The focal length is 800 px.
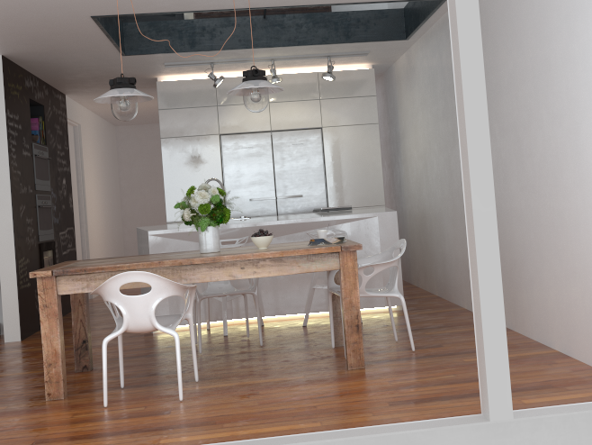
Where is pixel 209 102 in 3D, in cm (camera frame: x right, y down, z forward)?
(-95, -131, 870)

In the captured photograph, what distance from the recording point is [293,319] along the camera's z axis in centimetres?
703

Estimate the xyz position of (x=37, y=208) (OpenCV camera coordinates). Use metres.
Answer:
(-2.52, -0.14, 7.91)

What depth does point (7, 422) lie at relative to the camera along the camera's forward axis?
4.21m

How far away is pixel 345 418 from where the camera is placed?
3712 mm

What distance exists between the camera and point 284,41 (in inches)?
296

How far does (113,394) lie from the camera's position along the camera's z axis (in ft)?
15.3

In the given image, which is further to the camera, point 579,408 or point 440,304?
point 440,304

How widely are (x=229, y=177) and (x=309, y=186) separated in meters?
0.87

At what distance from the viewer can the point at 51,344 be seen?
4637mm

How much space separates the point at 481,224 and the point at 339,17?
16.7 ft

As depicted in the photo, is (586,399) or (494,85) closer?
(586,399)

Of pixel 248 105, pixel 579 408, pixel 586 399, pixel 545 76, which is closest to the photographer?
pixel 579 408

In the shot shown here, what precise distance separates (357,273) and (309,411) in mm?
1078

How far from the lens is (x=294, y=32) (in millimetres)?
7521

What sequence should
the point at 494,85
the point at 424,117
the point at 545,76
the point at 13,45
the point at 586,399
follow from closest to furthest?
the point at 586,399 < the point at 545,76 < the point at 494,85 < the point at 13,45 < the point at 424,117

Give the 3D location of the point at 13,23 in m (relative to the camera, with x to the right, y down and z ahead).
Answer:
(-2.11, -1.49, 6.00)

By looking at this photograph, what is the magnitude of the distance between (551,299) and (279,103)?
4674mm

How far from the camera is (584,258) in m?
4.25

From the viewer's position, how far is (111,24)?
669 centimetres

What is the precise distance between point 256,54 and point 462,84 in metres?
5.24

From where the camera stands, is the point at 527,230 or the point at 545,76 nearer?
the point at 545,76

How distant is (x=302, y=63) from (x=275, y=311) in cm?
296
